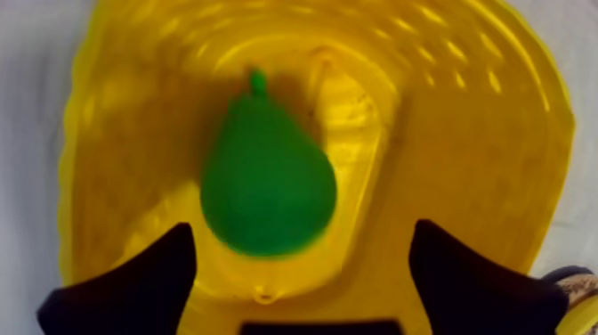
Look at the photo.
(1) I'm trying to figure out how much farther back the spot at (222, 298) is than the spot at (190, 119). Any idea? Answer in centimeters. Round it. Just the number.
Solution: 5
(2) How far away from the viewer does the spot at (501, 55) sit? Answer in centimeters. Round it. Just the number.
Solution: 12
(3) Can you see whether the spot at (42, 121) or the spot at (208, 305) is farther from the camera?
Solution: spot at (208, 305)
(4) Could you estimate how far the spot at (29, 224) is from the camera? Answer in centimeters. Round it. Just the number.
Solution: 20
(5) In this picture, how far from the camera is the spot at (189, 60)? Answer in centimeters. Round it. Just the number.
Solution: 16
